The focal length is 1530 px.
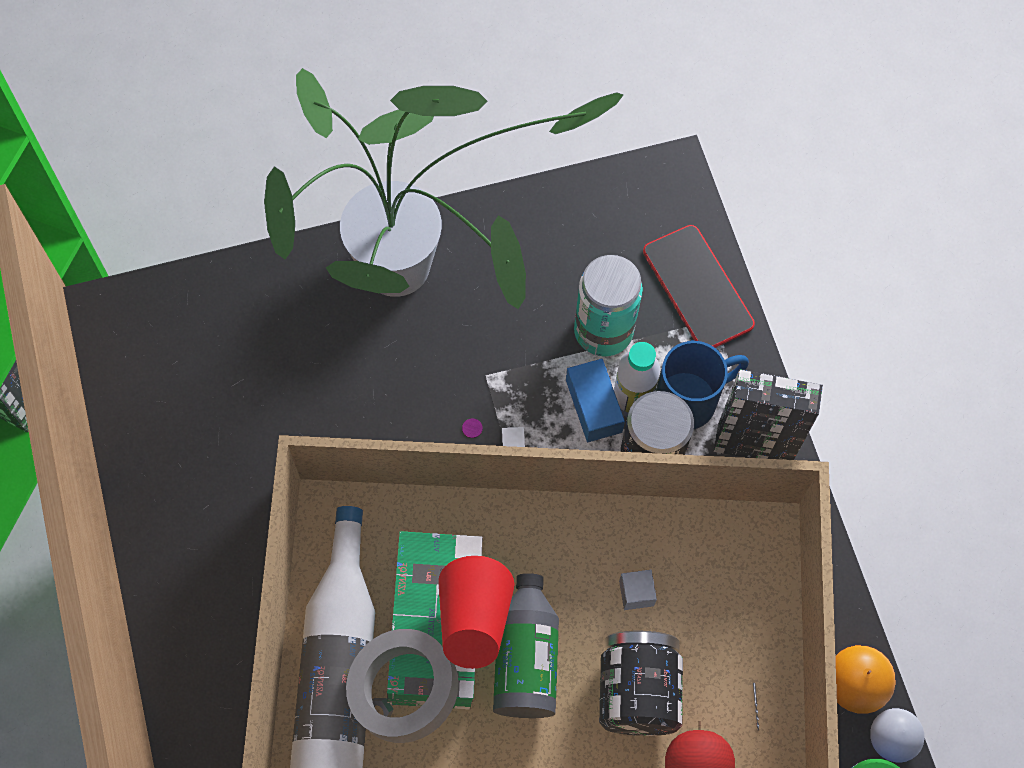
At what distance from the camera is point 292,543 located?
1732 mm

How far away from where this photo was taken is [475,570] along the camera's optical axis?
158.6 centimetres

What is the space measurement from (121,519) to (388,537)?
0.308m

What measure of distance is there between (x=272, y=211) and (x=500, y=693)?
56.2 cm

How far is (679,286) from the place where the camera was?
6.113 ft

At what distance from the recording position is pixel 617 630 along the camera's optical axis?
1.708 meters

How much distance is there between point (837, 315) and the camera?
9.193 ft

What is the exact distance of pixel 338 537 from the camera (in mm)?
1693

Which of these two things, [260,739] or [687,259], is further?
[687,259]

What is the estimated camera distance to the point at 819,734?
159.1 centimetres

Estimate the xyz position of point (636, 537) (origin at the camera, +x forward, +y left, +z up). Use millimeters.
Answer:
(1749, -143, -176)

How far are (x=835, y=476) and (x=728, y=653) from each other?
1.046 metres

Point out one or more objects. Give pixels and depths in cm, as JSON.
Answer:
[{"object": "bottle", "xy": [527, 654], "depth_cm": 162.9}, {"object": "cube", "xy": [637, 589], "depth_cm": 169.1}]

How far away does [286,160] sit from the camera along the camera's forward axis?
291.1 centimetres

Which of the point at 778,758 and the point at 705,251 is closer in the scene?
the point at 778,758

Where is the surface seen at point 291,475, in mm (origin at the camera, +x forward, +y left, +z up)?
(1699, 245, -102)

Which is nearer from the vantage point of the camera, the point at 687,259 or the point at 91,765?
the point at 91,765

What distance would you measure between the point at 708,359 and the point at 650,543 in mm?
223
